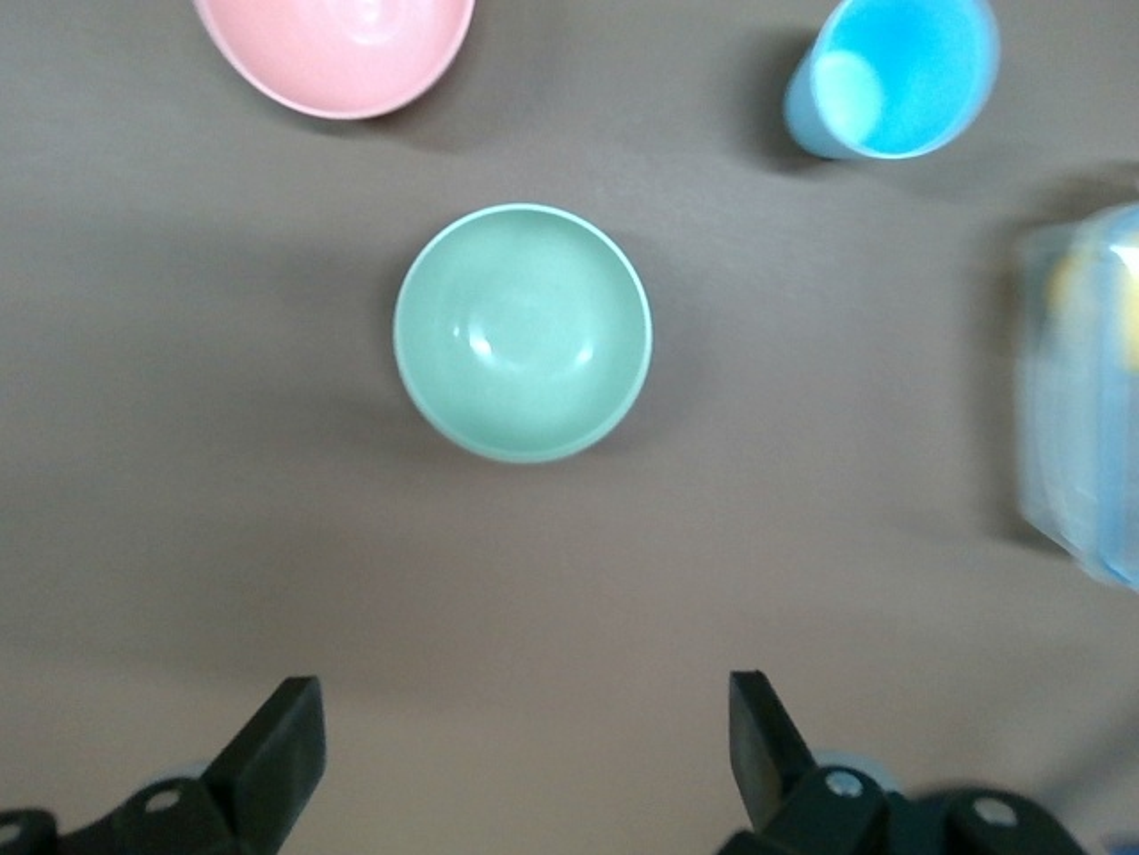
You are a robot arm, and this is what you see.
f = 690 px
To pick up the green bowl, how wide is it across?

About 5.4 inches

I'd like the distance from the camera to the green bowl.

About 15.6 inches

